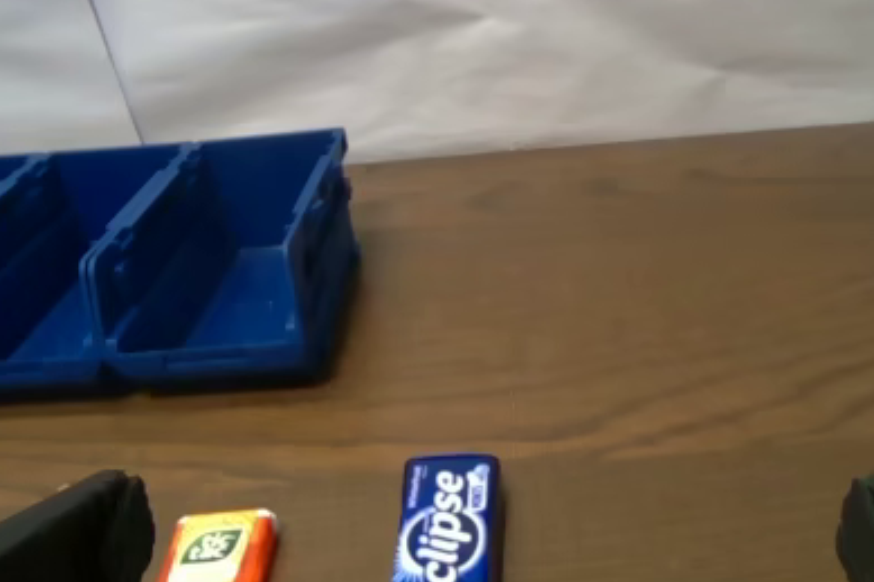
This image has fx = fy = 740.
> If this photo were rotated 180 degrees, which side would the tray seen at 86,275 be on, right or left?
right
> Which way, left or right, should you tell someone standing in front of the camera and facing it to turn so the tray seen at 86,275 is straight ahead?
right
